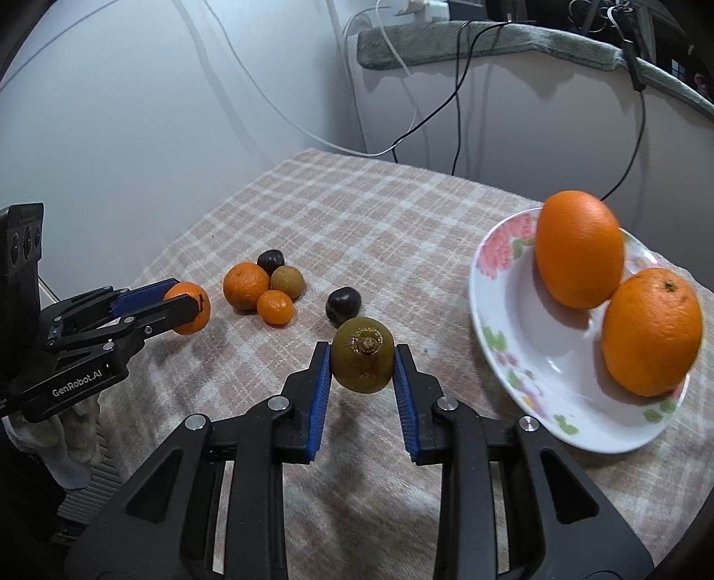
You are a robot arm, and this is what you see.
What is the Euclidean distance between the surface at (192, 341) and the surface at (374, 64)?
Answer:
49.3cm
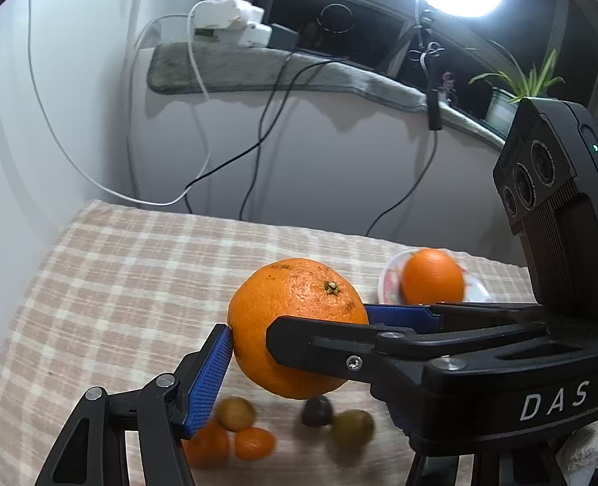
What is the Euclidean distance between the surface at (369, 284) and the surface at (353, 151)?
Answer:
24.5cm
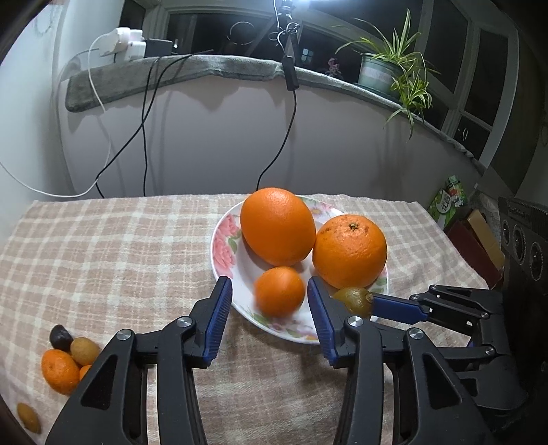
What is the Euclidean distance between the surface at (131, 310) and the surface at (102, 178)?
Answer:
38.0cm
